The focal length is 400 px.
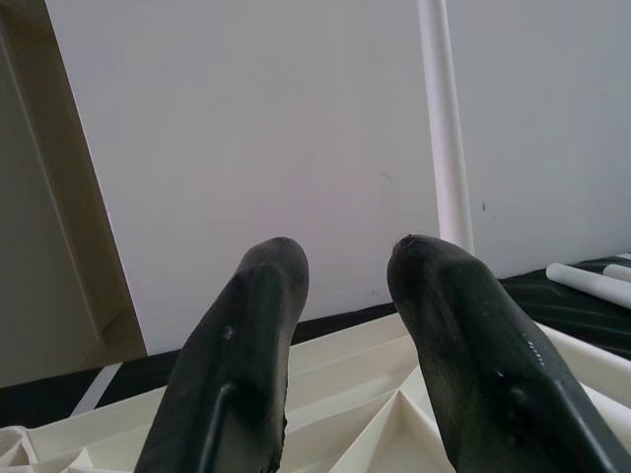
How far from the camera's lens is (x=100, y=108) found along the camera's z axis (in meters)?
0.480

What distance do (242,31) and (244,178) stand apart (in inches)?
7.29

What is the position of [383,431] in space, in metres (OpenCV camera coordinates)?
(0.048, 0.140, 0.291)

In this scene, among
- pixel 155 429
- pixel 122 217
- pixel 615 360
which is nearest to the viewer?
pixel 155 429

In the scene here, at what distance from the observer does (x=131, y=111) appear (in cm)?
48.7

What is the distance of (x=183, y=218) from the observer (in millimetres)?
521

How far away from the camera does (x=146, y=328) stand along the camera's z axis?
1.777 ft

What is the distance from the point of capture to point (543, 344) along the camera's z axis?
0.060 m

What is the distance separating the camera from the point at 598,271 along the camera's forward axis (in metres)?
0.601

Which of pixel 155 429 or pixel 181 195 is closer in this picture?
pixel 155 429

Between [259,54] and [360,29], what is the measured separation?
13.6 centimetres

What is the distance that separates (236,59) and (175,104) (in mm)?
96

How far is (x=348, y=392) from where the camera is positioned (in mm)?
359

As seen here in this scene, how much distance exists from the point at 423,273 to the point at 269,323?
0.105 feet

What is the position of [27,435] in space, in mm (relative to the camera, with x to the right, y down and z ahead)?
(-243, 162, 331)

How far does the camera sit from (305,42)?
0.506 meters

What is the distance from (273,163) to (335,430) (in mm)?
344

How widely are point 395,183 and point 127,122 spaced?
0.360 m

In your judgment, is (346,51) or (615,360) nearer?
(615,360)

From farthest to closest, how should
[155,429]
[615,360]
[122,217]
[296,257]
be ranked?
[122,217]
[615,360]
[296,257]
[155,429]

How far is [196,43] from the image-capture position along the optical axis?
0.487 metres

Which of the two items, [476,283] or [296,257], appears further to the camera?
[296,257]

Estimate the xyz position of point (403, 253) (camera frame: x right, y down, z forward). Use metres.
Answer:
(0.019, 0.003, 0.089)
